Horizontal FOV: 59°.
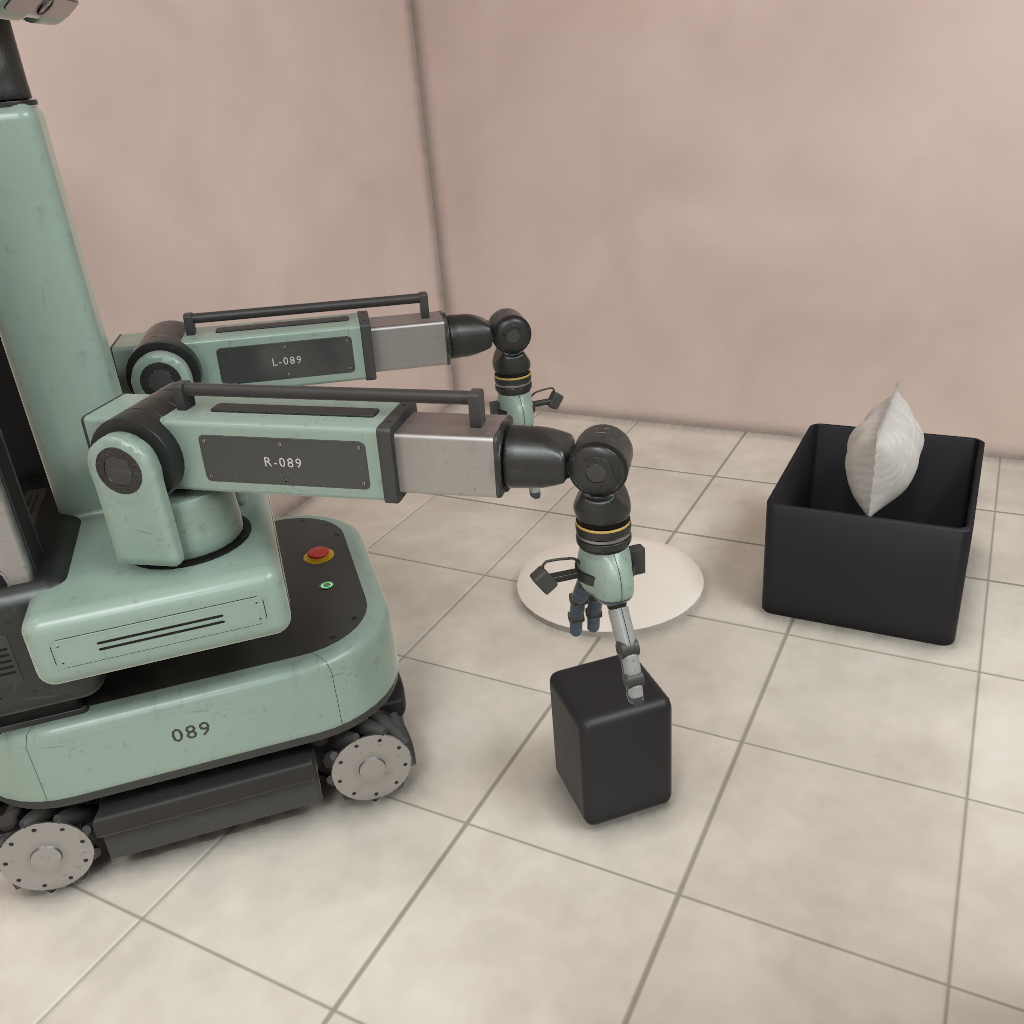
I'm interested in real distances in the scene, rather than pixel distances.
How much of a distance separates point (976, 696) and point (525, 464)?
0.904 meters

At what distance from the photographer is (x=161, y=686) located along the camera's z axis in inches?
45.04

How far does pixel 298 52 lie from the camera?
200.8cm

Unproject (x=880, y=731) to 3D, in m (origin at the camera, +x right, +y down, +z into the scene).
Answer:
(0.544, 0.324, 1.346)

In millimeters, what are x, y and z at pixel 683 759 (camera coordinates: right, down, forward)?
(250, 360, 1325)

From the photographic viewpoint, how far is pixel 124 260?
1686mm

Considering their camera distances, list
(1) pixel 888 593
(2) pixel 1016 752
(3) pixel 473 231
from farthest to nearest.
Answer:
1. (3) pixel 473 231
2. (1) pixel 888 593
3. (2) pixel 1016 752

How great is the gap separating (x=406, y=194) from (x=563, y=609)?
1.339 meters

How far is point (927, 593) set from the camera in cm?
148.7

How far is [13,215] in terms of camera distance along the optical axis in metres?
1.036

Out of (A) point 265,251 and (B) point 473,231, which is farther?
(B) point 473,231

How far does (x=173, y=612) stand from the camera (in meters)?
1.011

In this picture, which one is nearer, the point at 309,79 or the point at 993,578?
the point at 993,578

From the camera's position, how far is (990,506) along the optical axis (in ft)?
6.367

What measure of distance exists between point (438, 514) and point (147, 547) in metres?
1.116

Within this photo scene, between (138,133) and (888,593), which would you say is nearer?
(888,593)

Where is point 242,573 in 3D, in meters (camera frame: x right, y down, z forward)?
(-0.305, 0.070, 1.032)

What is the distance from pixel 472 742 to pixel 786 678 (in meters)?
0.518

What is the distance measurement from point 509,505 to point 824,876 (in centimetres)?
117.6

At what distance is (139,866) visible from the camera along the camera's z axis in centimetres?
122.3

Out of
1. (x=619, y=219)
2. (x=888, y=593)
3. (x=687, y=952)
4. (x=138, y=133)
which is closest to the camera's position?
(x=687, y=952)

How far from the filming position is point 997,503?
195.0 cm

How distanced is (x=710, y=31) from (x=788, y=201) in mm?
415
